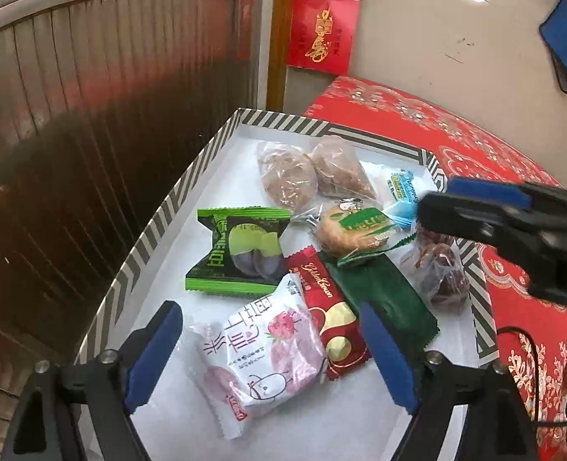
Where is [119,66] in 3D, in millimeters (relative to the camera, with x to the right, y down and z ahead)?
(-196, -202, 219)

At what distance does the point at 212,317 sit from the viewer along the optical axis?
0.139m

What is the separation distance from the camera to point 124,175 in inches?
11.98

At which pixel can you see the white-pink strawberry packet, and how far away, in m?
[262, 358], 0.110 m

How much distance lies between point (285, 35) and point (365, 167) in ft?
1.775

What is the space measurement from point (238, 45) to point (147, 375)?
61.1 centimetres

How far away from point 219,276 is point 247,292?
19mm

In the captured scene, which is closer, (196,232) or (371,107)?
(196,232)

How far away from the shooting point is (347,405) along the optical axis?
0.113 meters

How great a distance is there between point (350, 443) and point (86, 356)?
14.1cm

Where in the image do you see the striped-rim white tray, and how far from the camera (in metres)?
(174, 204), 0.161 metres

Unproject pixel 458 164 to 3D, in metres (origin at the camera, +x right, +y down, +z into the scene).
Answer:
(0.278, -0.104, 0.328)

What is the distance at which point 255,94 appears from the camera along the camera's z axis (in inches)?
24.82

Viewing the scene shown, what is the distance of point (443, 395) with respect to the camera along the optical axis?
52 mm

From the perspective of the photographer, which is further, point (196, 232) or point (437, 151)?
point (437, 151)

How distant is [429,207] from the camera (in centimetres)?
10.3

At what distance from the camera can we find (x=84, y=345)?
8.5 cm

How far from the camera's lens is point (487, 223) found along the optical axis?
7.6cm

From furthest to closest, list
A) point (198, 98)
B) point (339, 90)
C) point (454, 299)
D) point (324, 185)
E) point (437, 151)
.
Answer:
point (339, 90) → point (198, 98) → point (437, 151) → point (324, 185) → point (454, 299)
